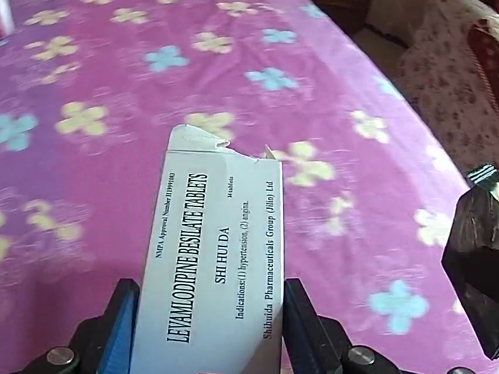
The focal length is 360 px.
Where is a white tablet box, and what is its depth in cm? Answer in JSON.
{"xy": [216, 280], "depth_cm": 11.0}
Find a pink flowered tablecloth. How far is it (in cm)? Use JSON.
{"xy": [30, 239], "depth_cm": 18.0}
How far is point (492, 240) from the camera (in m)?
0.110
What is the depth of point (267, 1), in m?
0.414
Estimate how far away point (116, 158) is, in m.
0.222
